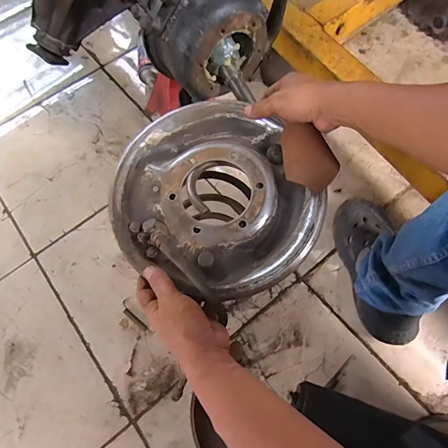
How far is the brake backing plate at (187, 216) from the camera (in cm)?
45.1
